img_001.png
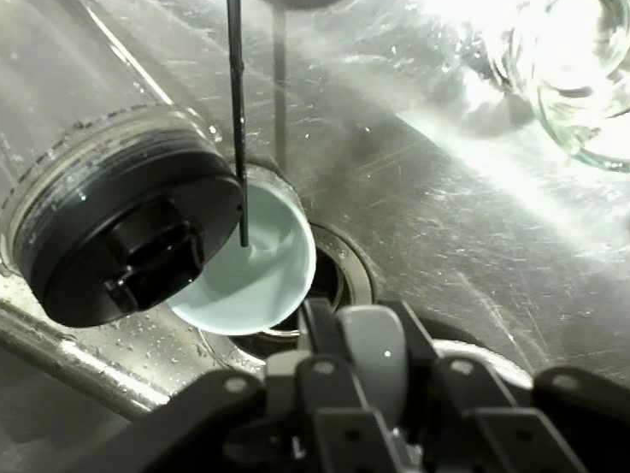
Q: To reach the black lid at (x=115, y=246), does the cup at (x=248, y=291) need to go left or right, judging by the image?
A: left
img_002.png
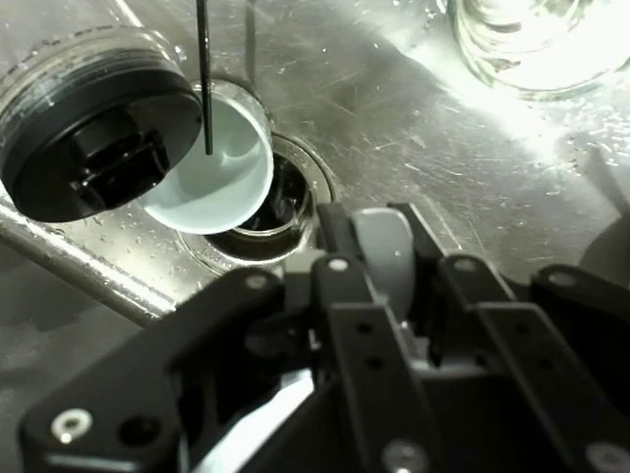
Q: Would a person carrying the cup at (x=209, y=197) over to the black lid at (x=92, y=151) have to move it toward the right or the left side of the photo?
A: left
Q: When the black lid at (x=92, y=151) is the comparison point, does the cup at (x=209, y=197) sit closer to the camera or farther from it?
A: farther
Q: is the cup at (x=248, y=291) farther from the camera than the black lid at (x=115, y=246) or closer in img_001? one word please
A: farther
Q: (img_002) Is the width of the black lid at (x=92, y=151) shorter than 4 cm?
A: nope
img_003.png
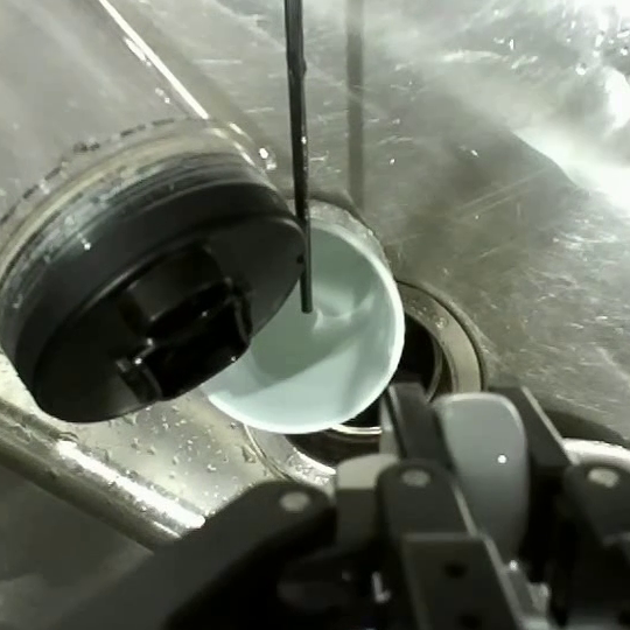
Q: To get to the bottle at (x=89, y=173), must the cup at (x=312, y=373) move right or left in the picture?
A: left
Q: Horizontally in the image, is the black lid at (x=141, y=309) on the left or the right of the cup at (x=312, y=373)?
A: left
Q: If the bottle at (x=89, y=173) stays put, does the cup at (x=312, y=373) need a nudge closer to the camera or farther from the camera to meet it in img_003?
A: closer
